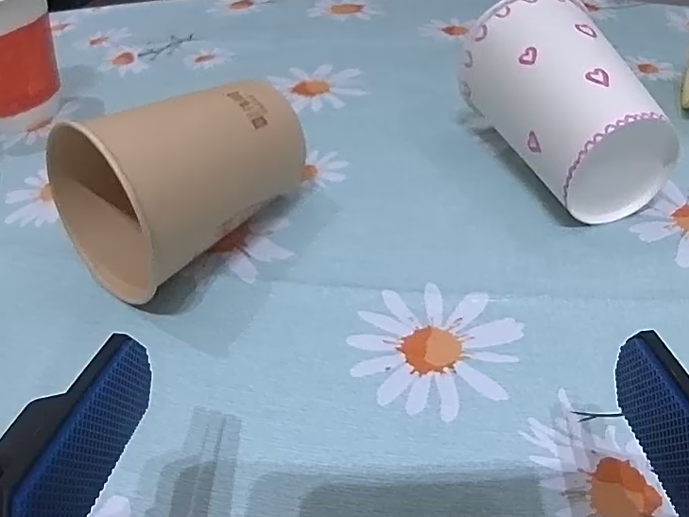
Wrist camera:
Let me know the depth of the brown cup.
Somewhere near 0.182 m.

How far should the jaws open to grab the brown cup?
Best guess: 0.057 m.

